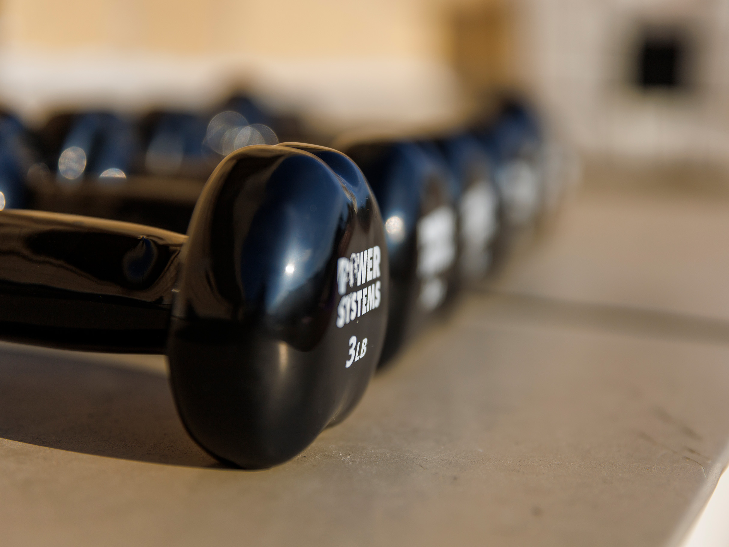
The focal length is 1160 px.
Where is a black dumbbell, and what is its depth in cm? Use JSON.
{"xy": [413, 230], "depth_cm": 34.6}
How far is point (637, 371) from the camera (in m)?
0.37
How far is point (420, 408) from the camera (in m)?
0.34
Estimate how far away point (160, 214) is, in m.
0.35
